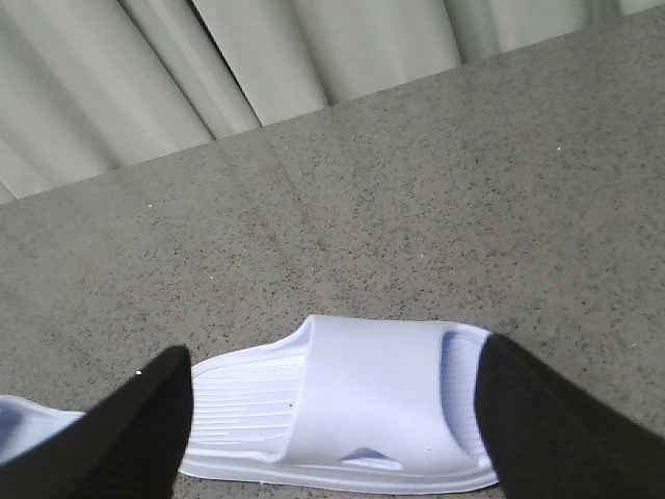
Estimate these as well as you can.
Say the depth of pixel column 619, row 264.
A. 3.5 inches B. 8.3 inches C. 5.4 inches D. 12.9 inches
D
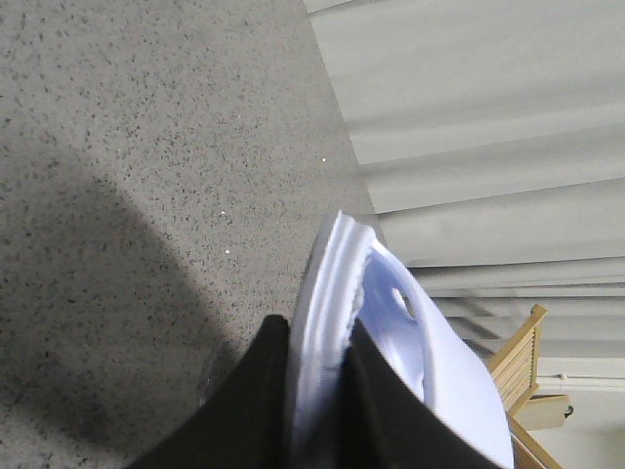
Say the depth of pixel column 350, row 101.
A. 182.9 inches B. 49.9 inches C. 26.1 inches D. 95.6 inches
C
